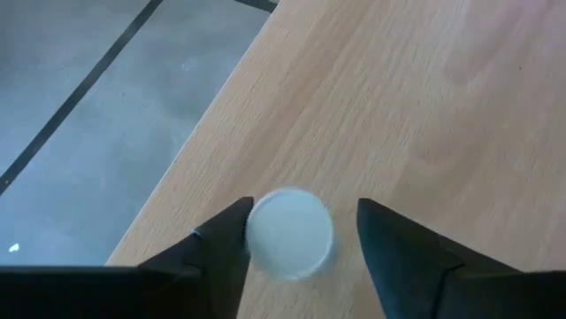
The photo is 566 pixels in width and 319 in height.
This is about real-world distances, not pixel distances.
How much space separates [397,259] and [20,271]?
0.252 ft

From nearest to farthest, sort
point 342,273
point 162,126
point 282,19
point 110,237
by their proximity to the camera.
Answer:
point 342,273 → point 282,19 → point 110,237 → point 162,126

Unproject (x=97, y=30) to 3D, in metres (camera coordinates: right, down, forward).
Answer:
(-1.039, -0.728, 1.571)

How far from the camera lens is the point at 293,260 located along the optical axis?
0.258ft

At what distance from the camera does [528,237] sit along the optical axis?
0.424ft

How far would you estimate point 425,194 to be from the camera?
14.1 centimetres

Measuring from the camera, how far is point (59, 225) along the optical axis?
123.0cm

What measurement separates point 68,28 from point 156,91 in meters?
0.736

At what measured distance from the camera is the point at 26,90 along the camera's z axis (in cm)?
148.4

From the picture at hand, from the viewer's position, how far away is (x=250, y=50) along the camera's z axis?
0.182 meters

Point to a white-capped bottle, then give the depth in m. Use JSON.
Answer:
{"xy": [289, 232], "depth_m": 0.081}

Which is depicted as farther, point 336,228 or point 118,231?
point 118,231

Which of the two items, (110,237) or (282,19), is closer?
(282,19)

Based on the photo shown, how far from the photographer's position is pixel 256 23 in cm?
149.3

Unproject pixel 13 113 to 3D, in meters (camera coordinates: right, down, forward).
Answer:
(-1.383, -0.245, 1.445)

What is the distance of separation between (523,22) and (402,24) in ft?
0.223

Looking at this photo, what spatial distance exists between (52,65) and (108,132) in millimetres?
583

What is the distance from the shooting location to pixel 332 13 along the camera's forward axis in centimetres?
18.6
